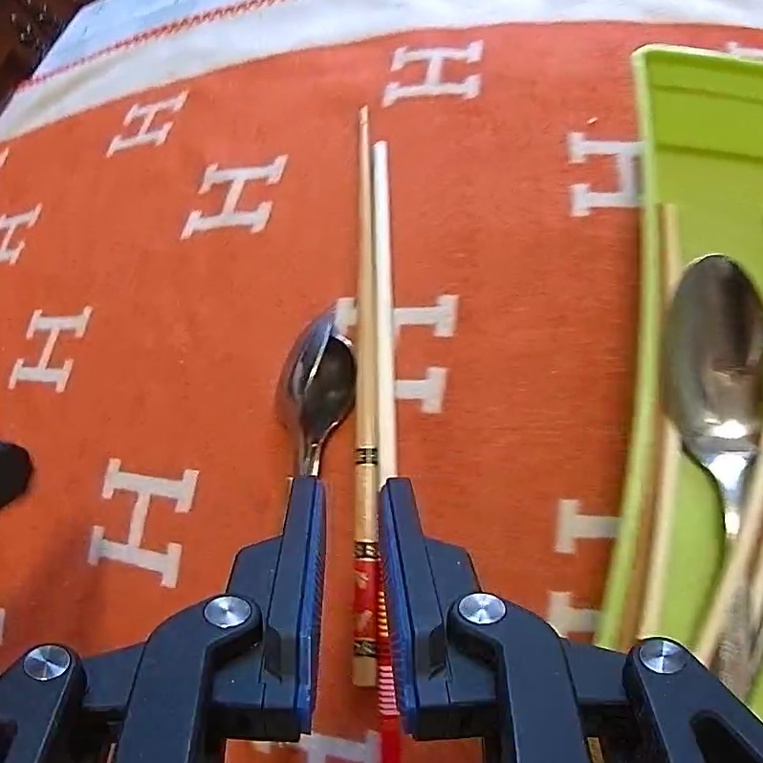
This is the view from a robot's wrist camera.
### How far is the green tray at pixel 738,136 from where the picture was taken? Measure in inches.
Around 7.1 in.

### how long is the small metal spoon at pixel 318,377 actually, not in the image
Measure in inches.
around 1.8 in

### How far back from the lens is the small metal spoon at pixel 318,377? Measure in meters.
It's 0.200 m away.

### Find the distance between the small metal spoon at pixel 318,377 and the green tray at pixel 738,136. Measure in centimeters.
My estimate is 19.0 cm.

